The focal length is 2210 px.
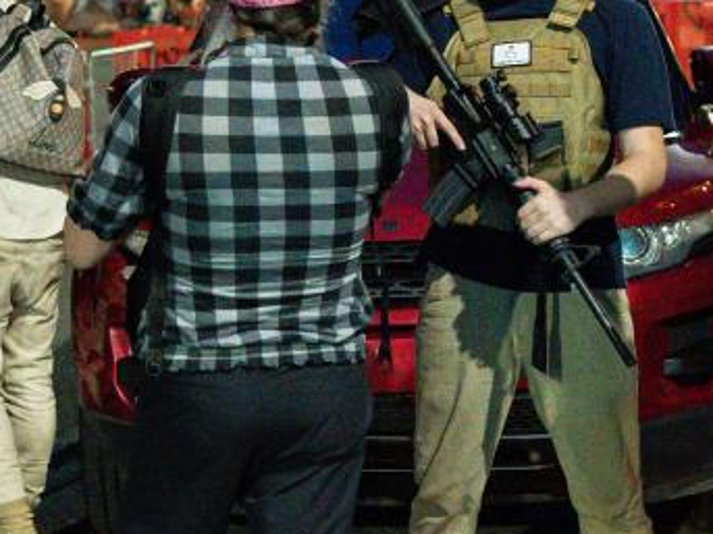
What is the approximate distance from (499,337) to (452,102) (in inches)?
21.9

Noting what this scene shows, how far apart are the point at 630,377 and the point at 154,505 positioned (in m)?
1.41

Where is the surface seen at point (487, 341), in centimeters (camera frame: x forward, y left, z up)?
(489, -29, -17)

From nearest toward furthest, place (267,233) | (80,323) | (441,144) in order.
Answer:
(267,233)
(441,144)
(80,323)

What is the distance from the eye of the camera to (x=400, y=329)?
6088 mm

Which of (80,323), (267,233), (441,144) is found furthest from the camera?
(80,323)

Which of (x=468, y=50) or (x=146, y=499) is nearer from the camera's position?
(x=146, y=499)

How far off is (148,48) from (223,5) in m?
15.4

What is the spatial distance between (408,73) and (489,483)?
1436 millimetres

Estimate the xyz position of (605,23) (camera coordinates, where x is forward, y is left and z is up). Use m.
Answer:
(4.83, -0.54, 0.53)

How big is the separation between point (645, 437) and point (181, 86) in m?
2.50

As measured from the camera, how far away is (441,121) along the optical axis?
15.0ft

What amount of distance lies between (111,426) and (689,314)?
166 cm

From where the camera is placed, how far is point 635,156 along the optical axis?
15.5 feet

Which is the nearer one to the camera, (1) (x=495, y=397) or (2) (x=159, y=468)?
(2) (x=159, y=468)

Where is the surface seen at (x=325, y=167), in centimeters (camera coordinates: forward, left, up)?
(387, 5, 17)

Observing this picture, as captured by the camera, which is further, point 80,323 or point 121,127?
point 80,323

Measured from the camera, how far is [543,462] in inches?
236

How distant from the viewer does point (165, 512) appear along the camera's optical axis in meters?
3.91

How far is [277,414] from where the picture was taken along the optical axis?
3.87 m

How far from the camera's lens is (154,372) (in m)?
3.93

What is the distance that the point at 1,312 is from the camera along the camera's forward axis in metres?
6.60

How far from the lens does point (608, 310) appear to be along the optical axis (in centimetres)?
483
